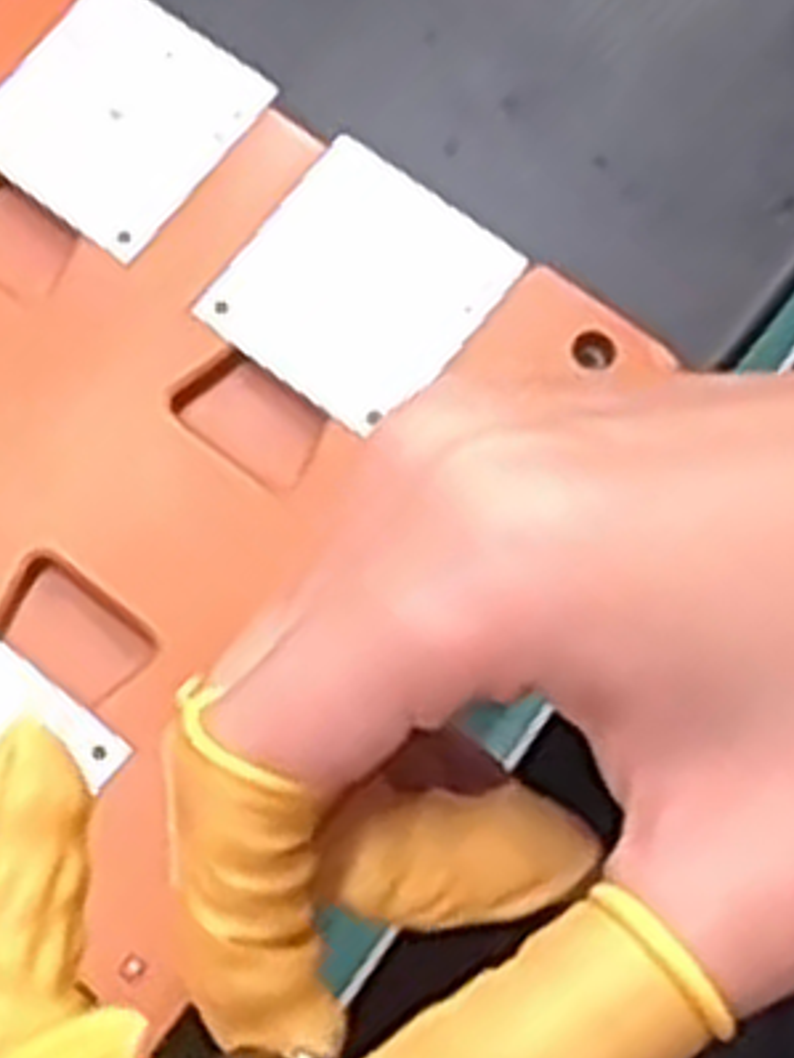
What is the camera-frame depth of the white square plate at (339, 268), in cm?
37.4
